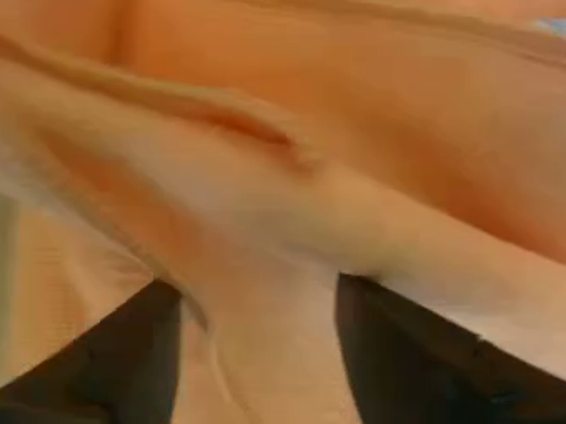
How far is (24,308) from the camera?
5.73 inches

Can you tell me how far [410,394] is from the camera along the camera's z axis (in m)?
0.078

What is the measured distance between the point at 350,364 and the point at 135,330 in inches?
1.65

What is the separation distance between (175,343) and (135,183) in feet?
0.106

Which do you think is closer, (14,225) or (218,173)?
(218,173)

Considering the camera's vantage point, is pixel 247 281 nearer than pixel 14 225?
Yes

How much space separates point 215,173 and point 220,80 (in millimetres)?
27

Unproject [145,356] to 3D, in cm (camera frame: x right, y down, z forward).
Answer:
(-1.8, 1.9, 6.9)

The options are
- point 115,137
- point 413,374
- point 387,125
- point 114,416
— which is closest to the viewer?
point 114,416

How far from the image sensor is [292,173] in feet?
0.336

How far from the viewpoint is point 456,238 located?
0.115 meters

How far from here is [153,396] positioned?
0.075 m

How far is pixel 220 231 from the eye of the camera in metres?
0.107

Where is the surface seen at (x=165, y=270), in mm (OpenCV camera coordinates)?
(-24, 12, 108)

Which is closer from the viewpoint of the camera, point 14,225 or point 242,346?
point 242,346

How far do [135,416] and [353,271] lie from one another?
0.058m

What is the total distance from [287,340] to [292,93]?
0.054m

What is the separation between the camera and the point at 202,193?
0.103 meters

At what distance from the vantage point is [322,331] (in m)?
0.122

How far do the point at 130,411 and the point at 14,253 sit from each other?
102mm

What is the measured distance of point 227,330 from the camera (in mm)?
118

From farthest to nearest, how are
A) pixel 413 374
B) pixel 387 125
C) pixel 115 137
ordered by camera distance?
pixel 387 125
pixel 115 137
pixel 413 374

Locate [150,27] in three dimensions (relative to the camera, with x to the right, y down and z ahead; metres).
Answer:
(-0.029, -0.040, 0.113)
